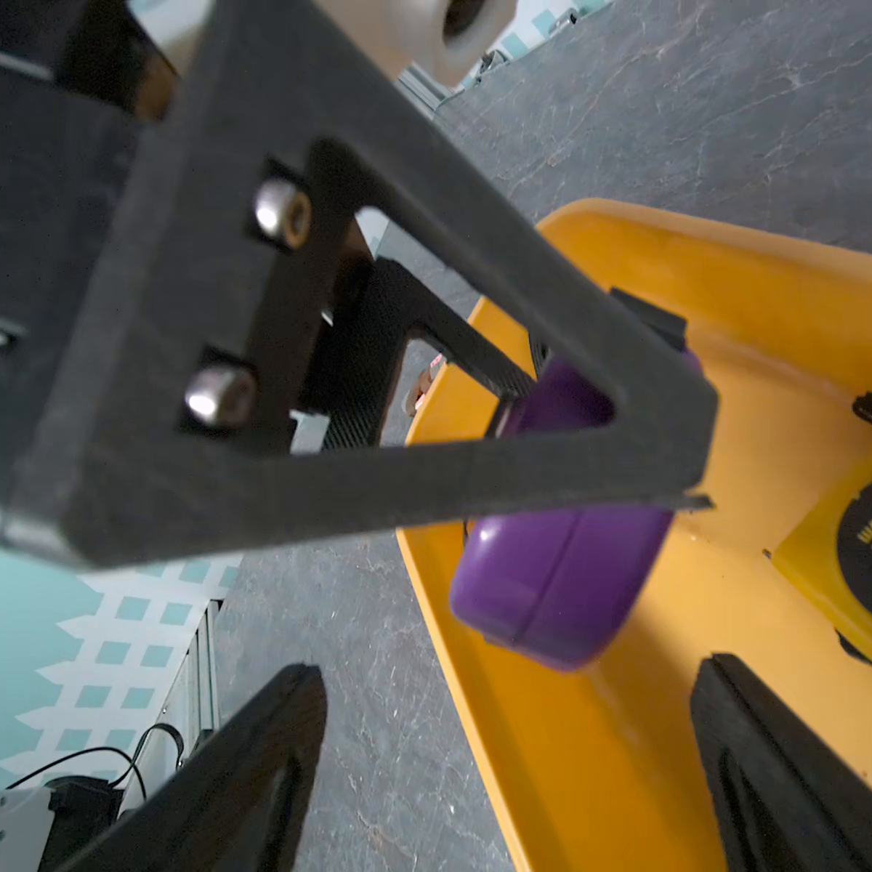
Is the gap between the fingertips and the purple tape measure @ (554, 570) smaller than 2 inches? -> yes
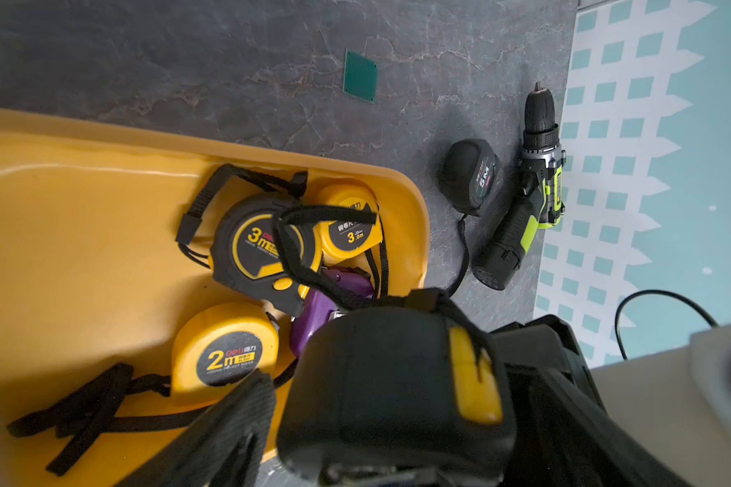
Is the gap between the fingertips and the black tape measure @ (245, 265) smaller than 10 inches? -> yes
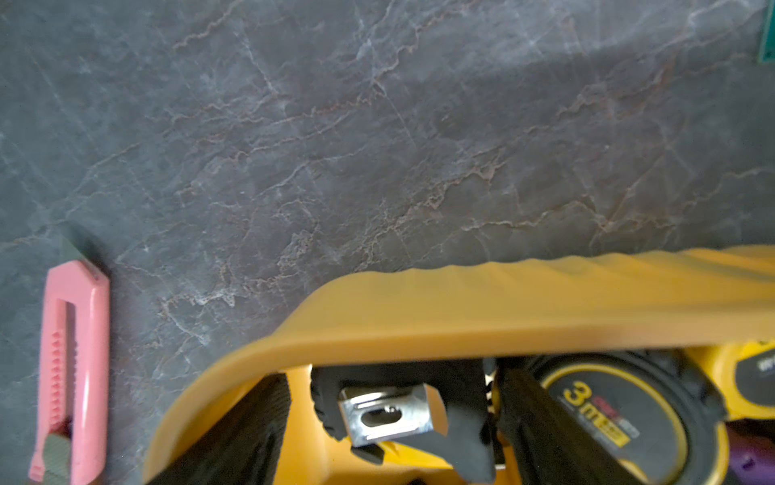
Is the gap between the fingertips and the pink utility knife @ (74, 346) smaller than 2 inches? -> no
